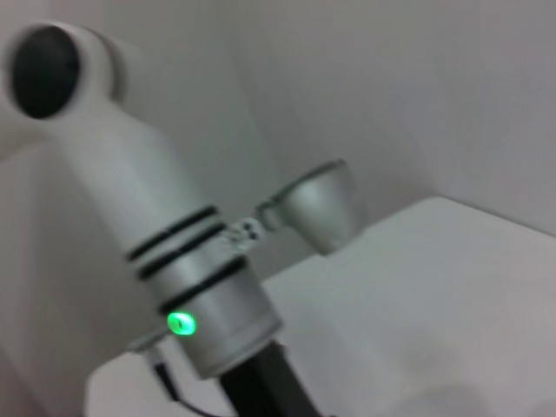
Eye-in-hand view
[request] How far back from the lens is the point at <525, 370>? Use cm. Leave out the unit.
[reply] 47.1
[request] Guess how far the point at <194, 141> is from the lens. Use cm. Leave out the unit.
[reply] 126.8
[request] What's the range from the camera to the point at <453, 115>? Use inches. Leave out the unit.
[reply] 28.3
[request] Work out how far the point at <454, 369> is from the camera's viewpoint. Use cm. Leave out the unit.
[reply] 50.2
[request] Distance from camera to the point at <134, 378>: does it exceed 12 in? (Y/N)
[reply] Y.
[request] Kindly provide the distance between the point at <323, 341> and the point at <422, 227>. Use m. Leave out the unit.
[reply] 0.266
